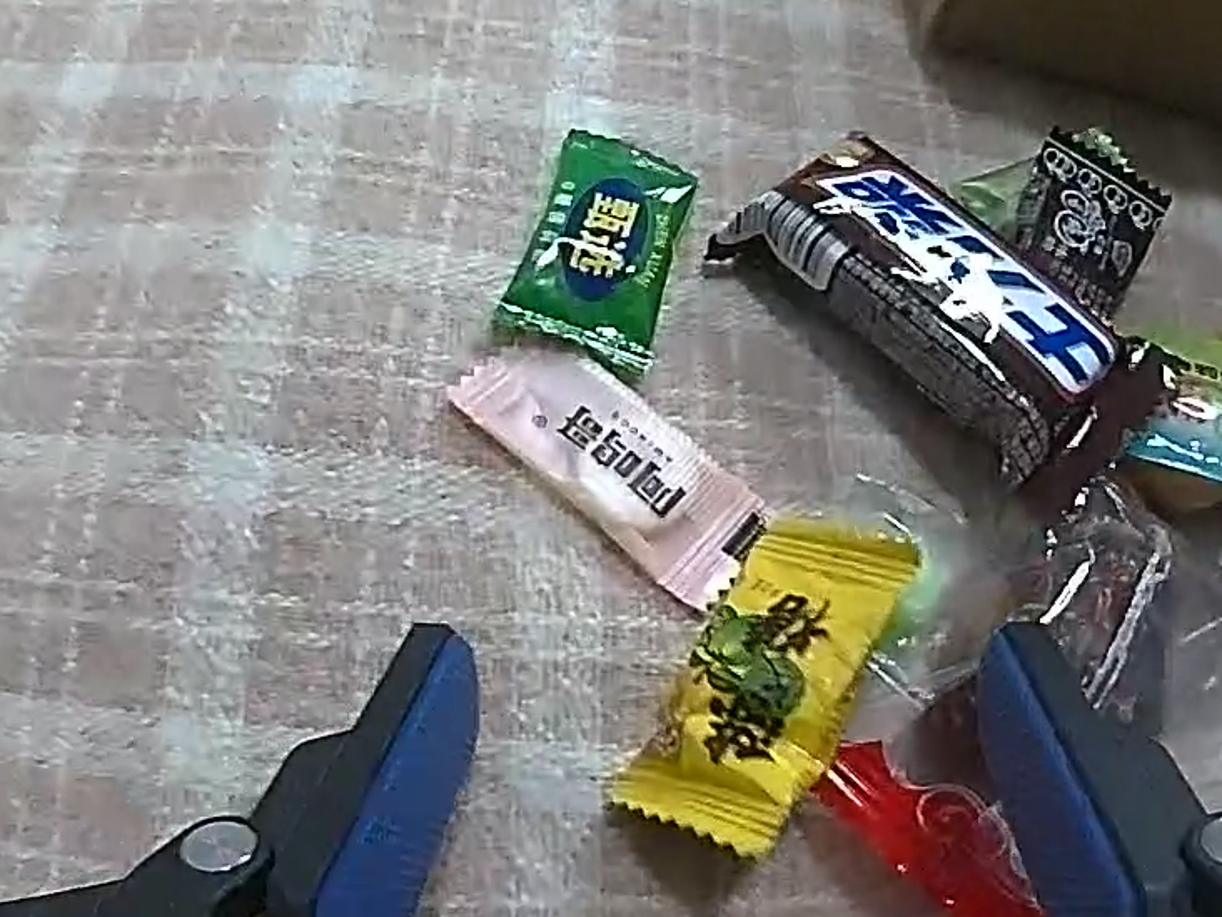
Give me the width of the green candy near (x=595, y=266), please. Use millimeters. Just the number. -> 23
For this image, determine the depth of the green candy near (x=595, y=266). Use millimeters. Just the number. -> 163
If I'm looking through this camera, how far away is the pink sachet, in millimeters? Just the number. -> 148
